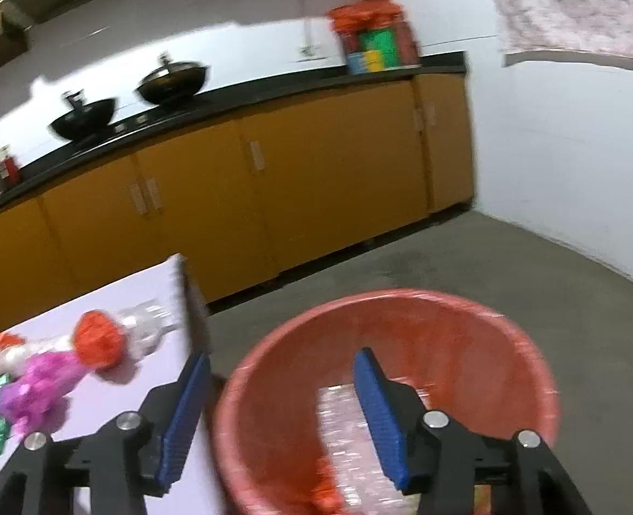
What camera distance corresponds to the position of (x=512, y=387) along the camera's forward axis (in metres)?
0.246

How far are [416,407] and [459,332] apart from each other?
0.879 ft

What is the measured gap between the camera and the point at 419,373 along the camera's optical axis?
14.58 inches

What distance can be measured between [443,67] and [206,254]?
4.387 ft

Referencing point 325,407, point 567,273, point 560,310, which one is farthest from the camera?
point 567,273

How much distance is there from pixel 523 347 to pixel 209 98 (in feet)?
5.362

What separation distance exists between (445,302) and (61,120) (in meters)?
1.326

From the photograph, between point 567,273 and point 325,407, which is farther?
point 567,273

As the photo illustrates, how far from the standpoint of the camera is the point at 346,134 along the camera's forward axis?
1228 millimetres

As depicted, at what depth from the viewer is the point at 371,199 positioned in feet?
4.518

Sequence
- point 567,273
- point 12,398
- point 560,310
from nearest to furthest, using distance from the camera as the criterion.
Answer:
point 12,398 → point 560,310 → point 567,273

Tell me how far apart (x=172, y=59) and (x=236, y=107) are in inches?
26.75

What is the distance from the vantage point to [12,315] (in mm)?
872

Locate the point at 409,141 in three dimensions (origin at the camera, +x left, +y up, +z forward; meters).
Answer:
(-0.409, 0.504, 1.351)

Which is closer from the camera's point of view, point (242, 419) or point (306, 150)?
point (242, 419)

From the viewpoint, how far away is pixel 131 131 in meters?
0.918

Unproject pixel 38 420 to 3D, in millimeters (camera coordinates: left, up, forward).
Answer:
(270, -160, 211)

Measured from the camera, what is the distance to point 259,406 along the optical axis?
0.279m

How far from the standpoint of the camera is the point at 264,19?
1404mm

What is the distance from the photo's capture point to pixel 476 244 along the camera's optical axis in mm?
1368

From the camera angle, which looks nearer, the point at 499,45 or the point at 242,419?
the point at 242,419

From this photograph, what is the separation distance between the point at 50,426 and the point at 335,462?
311 mm

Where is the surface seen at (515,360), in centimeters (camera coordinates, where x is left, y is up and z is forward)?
(-18.0, -8.8, 24.9)
